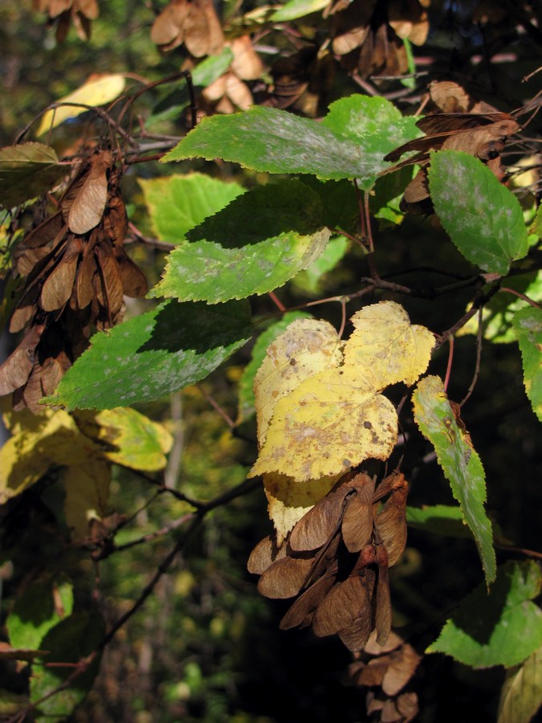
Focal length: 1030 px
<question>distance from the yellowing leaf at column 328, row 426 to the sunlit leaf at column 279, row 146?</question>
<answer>9.9 cm</answer>
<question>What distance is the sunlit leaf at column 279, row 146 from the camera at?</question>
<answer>35.6 cm</answer>
